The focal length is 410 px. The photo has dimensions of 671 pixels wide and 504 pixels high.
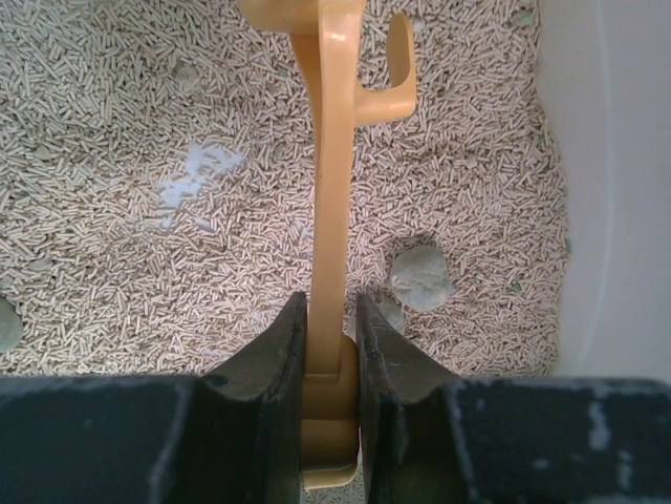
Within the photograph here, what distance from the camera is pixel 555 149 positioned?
0.190 metres

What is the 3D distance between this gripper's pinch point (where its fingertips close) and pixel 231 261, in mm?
76

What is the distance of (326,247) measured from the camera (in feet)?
0.354

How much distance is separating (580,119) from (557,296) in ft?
0.306

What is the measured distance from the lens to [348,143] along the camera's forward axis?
10.8 cm

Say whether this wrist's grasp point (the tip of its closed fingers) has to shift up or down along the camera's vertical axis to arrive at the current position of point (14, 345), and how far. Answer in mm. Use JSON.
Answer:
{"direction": "down", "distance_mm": 24}

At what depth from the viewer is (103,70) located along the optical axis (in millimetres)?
169

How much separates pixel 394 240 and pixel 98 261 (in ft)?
0.473

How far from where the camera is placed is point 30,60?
162mm

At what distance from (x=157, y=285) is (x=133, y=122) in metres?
0.077

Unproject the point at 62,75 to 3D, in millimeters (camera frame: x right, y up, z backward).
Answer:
(-114, 73, -166)

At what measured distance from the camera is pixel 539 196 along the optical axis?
19.5 centimetres

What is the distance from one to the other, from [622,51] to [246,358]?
168 mm

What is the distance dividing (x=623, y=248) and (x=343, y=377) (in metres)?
0.142

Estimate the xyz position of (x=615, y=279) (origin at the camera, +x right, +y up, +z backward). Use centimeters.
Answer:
(12.4, -1.2, -18.1)

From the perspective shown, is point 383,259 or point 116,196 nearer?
point 116,196

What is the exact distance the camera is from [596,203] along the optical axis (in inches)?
7.10

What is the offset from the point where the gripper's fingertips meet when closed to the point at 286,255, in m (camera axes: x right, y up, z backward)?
(-0.024, 0.017, -0.059)

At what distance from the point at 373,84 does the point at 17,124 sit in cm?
14.9

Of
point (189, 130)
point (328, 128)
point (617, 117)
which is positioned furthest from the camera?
point (189, 130)

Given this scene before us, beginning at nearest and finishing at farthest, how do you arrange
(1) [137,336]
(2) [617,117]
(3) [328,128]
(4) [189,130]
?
(3) [328,128]
(2) [617,117]
(4) [189,130]
(1) [137,336]

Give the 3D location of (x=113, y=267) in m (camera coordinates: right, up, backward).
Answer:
(-0.108, -0.007, -0.195)

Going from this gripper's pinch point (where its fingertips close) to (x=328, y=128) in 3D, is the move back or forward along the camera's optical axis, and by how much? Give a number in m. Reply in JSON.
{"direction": "back", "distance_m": 0.041}

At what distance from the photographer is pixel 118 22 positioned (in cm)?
16.4

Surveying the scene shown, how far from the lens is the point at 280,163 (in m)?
0.190

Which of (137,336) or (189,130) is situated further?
(137,336)

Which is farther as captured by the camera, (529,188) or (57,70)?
(529,188)
